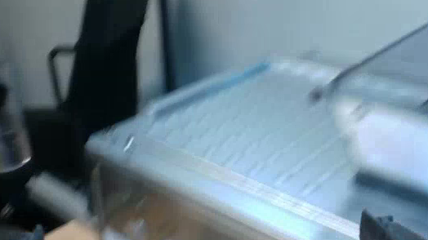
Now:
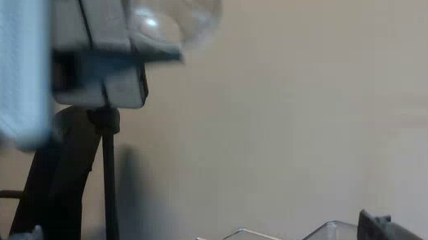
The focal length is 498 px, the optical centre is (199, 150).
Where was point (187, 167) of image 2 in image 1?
[246, 10]
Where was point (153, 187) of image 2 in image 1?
[211, 34]
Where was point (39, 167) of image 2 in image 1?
[90, 12]
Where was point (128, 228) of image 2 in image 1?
[187, 79]
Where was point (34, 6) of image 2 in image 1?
out of view
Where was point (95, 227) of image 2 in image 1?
[153, 80]
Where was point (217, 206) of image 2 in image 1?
[280, 51]
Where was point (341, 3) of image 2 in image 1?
out of view
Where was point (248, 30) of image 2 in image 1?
out of view
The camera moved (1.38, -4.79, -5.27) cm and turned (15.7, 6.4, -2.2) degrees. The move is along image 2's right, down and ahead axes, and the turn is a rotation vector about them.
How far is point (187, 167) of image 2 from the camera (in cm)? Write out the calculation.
In image 1: (246, 10)
Lens distortion: small
With the camera's turn undone = (246, 10) rotated by (-15.7, -6.4, 2.2) degrees = (192, 151)
Disparity in y = 151 - 167 = -16 px
Pixels from centre = 151 - 150 = 1 px
Depth = (focal length · move down - pixels from centre · move ahead) / disparity = (498 · (-4.79) - 1 · (-5.27)) / (-16) = (-2385.42 - (-5.27)) / (-16) = -2380.15 / (-16) = 148.8 cm
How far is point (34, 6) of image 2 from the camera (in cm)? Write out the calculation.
In image 1: out of view, so can't triangulate
Depth ≈ 18.0 cm
